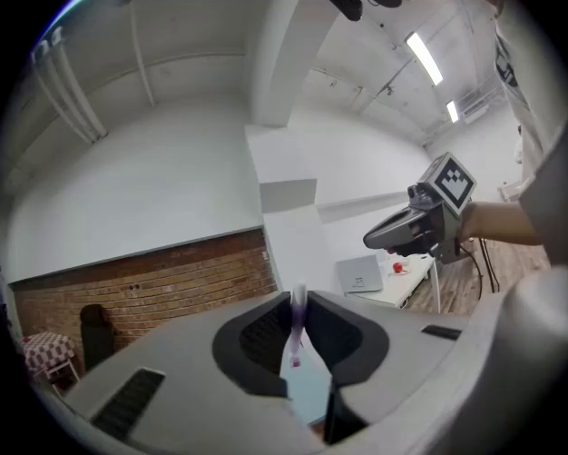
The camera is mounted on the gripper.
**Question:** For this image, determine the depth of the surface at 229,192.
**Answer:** I'd estimate 89.3 cm.

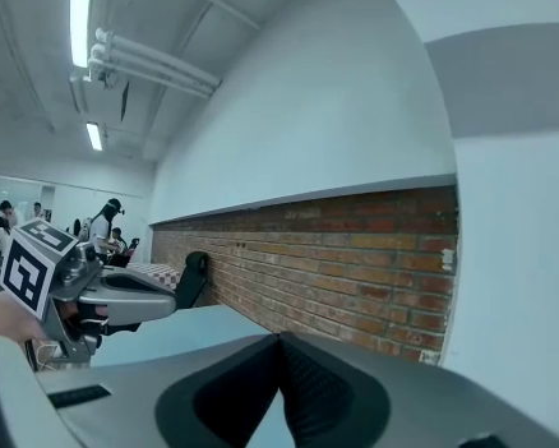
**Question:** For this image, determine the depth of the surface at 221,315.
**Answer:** I'd estimate 104.7 cm.

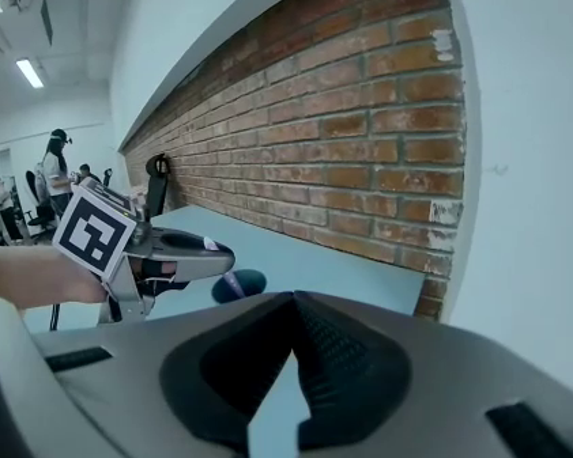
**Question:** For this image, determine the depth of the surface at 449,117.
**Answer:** I'd estimate 25.1 cm.

